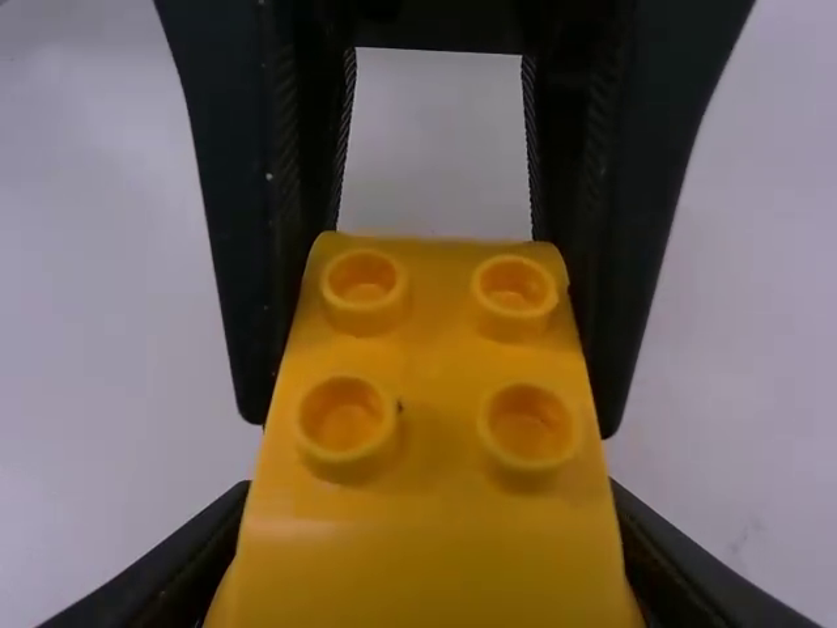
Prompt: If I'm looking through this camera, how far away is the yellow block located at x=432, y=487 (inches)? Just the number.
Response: 2.4

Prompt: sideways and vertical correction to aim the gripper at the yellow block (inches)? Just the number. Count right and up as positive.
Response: [0.0, 1.1]

